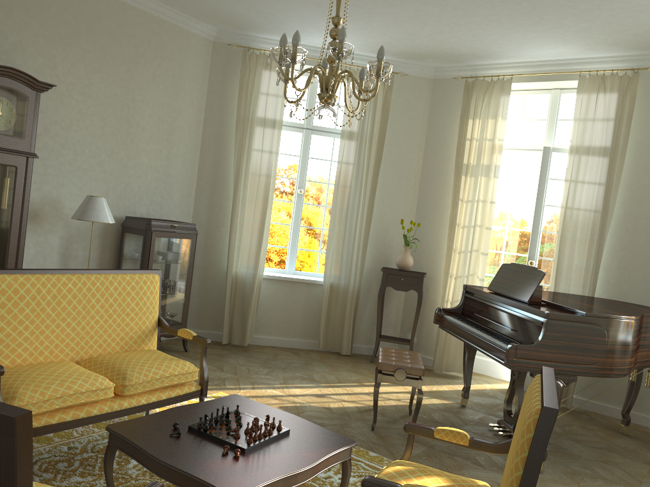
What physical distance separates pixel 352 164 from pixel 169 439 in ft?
15.2

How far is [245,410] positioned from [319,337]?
3.65 metres

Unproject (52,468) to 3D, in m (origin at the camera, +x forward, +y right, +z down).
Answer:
(3.20, -1.54, 1.28)

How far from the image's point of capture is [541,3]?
4.69 meters

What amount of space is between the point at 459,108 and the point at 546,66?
1.05m

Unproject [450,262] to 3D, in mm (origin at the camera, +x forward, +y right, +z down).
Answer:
(6629, 1465, 217)

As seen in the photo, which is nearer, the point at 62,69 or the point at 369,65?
the point at 369,65

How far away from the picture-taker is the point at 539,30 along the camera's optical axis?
528 cm

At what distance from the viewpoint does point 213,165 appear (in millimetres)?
6648

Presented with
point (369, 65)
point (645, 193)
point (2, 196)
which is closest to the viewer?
point (369, 65)

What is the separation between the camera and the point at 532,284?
14.5 ft

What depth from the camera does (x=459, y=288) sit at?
21.3 feet

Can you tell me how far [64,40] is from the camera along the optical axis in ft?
17.0

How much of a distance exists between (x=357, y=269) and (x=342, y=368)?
1215mm

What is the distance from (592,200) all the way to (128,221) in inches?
185

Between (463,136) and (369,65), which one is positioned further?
(463,136)

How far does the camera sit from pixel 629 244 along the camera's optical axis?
565 cm

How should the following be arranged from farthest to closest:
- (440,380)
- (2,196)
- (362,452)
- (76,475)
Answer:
(440,380), (2,196), (362,452), (76,475)

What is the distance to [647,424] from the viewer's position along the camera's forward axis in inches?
216

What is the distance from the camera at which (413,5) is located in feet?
16.6

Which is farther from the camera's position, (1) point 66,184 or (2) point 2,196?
(1) point 66,184

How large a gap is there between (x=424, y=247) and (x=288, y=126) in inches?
88.9

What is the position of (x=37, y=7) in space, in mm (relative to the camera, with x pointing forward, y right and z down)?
(4962, -2517, -2063)
